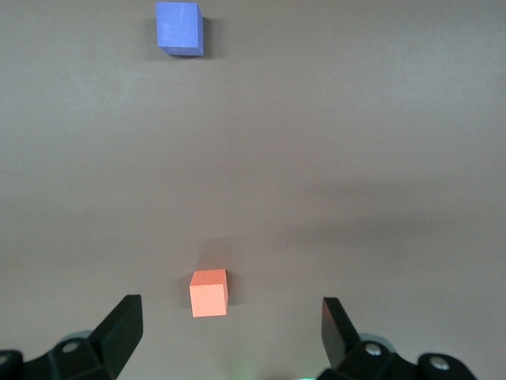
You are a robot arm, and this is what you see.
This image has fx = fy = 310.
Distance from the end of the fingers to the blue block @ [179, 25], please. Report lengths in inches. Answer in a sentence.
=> The gap between the jaw tips and the blue block @ [179, 25] is about 16.4 inches.
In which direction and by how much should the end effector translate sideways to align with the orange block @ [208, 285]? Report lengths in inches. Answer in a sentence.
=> The left/right displacement of the orange block @ [208, 285] relative to the tool tip is 2.7 inches left.
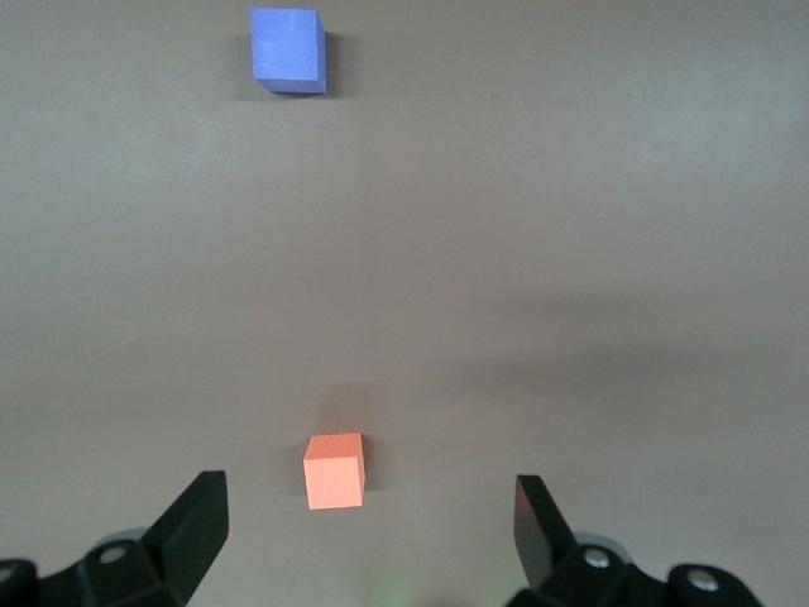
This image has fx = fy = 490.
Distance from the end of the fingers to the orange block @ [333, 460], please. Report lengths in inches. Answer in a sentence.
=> The gap between the jaw tips and the orange block @ [333, 460] is about 15.8 inches.
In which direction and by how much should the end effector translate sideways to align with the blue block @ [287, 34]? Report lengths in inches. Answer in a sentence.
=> The left/right displacement of the blue block @ [287, 34] relative to the tool tip is 3.7 inches left.
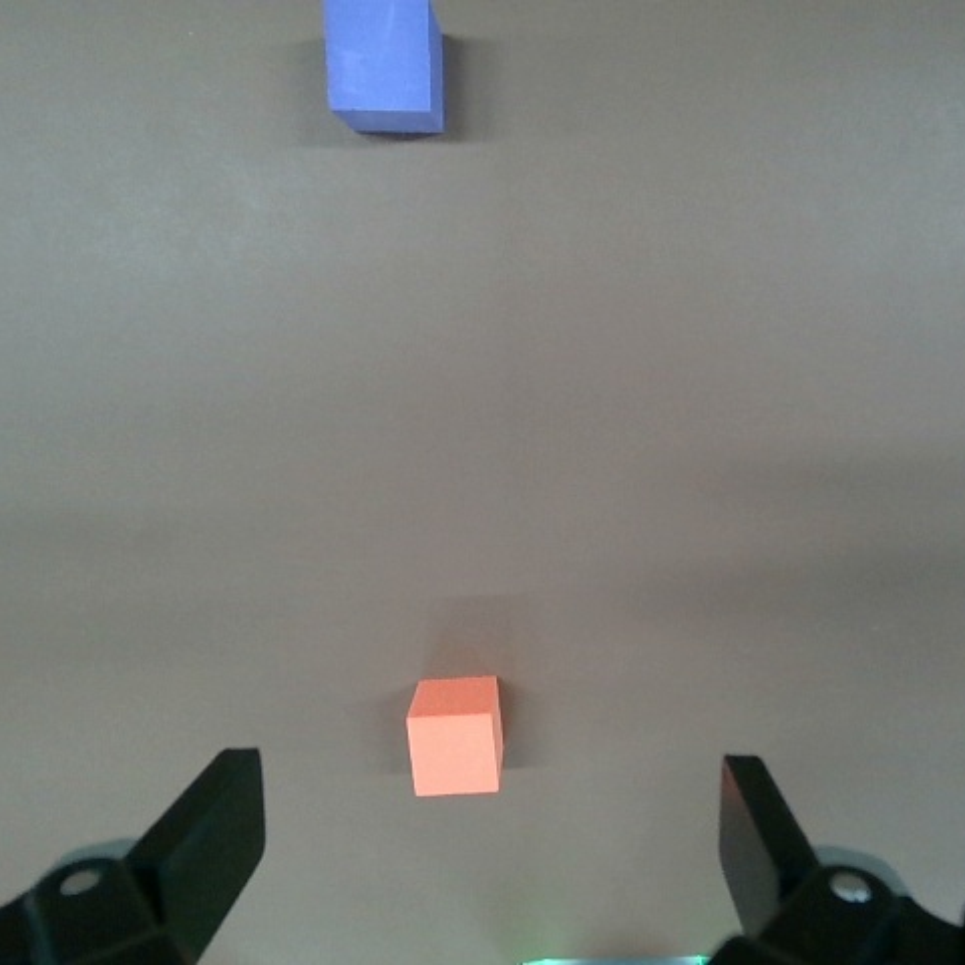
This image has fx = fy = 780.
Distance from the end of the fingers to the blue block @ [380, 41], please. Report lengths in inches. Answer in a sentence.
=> The gap between the jaw tips and the blue block @ [380, 41] is about 16.6 inches.
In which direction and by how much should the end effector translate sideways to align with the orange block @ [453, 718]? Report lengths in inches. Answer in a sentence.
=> The left/right displacement of the orange block @ [453, 718] relative to the tool tip is 2.1 inches left.
